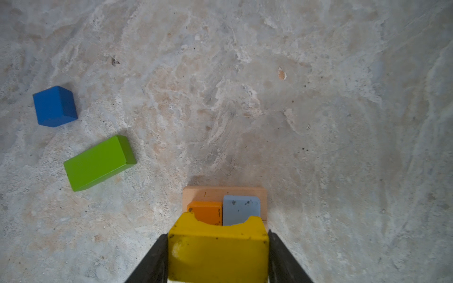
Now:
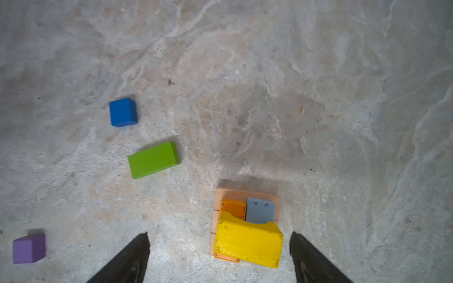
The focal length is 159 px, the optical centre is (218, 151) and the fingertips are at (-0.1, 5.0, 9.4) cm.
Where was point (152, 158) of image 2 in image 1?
[96, 161]
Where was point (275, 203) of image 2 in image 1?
[260, 199]
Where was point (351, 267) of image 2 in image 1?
[367, 266]
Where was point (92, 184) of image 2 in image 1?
[26, 205]
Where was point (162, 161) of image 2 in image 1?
[109, 163]
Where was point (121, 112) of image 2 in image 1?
[50, 106]
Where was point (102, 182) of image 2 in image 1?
[39, 200]
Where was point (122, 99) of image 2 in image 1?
[49, 89]
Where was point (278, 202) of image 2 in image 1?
[264, 196]
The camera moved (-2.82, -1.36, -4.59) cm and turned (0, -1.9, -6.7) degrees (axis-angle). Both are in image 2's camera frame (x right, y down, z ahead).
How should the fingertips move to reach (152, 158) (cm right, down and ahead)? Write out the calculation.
In image 1: (96, 161)
Lens distortion: small
Without the rotation = (96, 161) rotated by (0, 1.9, 6.7) degrees = (104, 147)
Shift in x = 104 − 152 = -48 px
Pixels from centre = 104 − 218 = -114 px
Depth = (focal length × move right − pixels from centre × move ahead) ÷ shift = (159 × (-2.82) − (-114) × (-4.59)) ÷ (-48) = (-448.38 − 523.26) ÷ (-48) = -971.64 ÷ (-48) = 20.2 cm
Right of the camera = (x − centre x) × depth ÷ focal length = (152 − 218) × 20.2 ÷ 159 = -8.4 cm
Down from the camera = (y − centre y) × depth ÷ focal length = (158 − 151) × 20.2 ÷ 159 = 0.9 cm
Offset = (right, down, depth) − fingertips = (-8.4, 0.9, 20.2) − (-0.1, 5.0, 9.4) = (-8.3, -4.1, 10.8) cm
Between the fingers? no
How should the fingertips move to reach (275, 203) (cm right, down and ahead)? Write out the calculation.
In image 1: (260, 199)
Lens distortion: small
Without the rotation = (260, 199) rotated by (0, 1.9, 6.7) degrees = (260, 204)
Shift in x = 260 − 275 = -15 px
Pixels from centre = 260 − 218 = 42 px
Depth = (focal length × move right − pixels from centre × move ahead) ÷ shift = (159 × (-2.82) − 42 × (-4.59)) ÷ (-15) = (-448.38 − (-192.78)) ÷ (-15) = -255.6 ÷ (-15) = 17.0 cm
Right of the camera ≈ 6.1 cm
Down from the camera ≈ 5.2 cm
Offset = (right, down, depth) − fingertips = (6.1, 5.2, 17.0) − (-0.1, 5.0, 9.4) = (6.2, 0.2, 7.6) cm
Between the fingers? no
